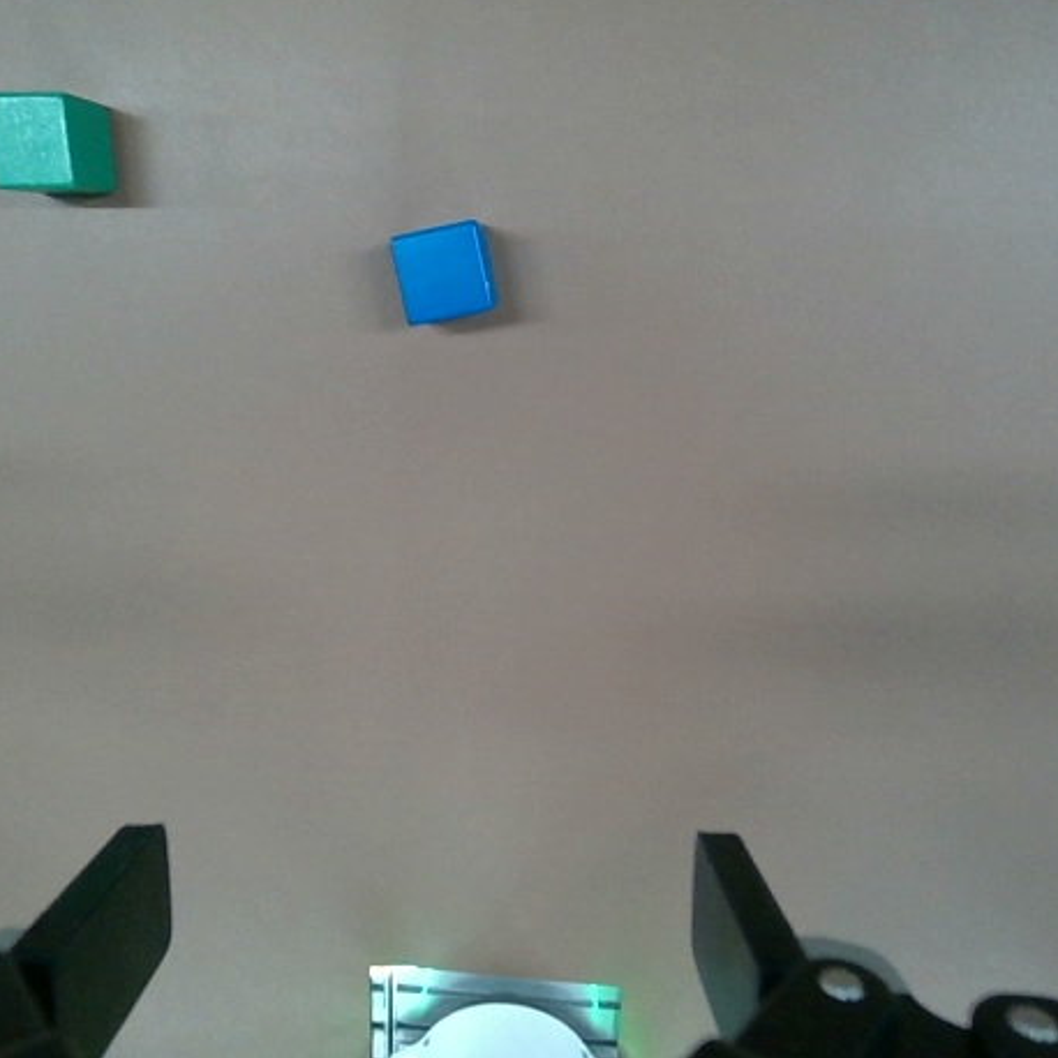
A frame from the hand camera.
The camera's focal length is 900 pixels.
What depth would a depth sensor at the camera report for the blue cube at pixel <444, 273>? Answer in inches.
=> 19.4 inches.
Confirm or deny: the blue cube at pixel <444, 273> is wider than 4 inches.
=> Nope.
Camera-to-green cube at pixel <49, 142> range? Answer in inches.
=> 19.2 inches.
